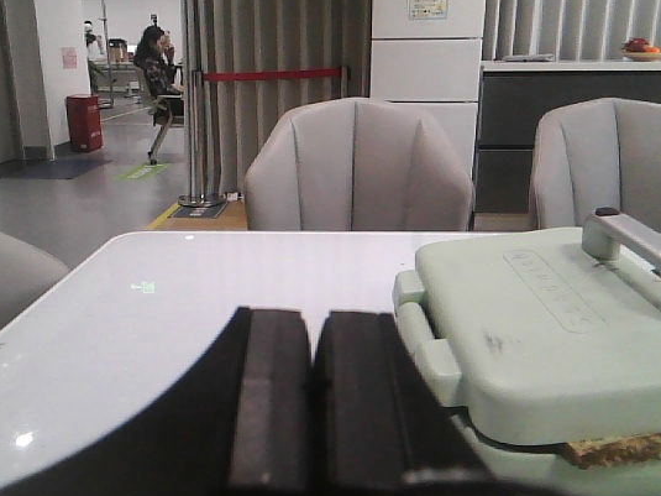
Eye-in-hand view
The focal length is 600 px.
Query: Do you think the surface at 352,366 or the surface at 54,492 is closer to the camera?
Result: the surface at 54,492
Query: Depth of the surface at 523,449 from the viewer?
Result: about 0.349m
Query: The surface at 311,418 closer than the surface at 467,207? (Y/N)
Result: Y
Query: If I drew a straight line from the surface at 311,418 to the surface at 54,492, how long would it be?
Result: about 0.035m
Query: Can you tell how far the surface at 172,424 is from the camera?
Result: about 0.078m
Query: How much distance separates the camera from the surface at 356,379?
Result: about 0.092m
